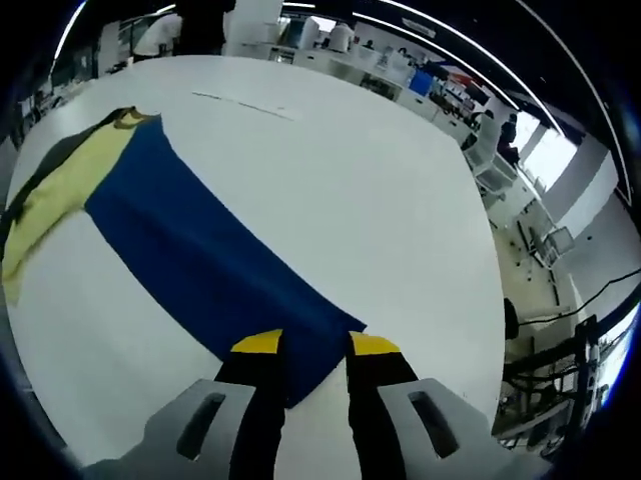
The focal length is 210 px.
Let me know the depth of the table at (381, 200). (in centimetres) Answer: 24.9
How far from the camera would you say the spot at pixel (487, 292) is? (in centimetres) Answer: 21.1
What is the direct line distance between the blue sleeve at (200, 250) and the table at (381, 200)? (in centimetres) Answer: 20.6
